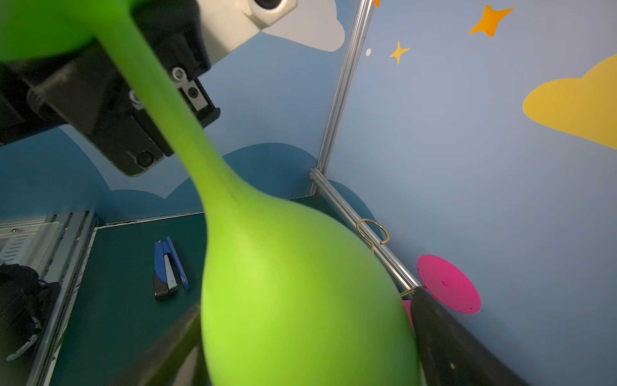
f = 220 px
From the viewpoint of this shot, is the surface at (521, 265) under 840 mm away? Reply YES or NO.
YES.
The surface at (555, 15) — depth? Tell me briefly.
Looks like 341 mm.
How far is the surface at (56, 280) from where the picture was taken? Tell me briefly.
About 445 mm.
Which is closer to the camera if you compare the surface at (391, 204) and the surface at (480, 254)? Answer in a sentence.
That would be the surface at (480, 254).
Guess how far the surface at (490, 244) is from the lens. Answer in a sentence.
I'd estimate 441 mm.
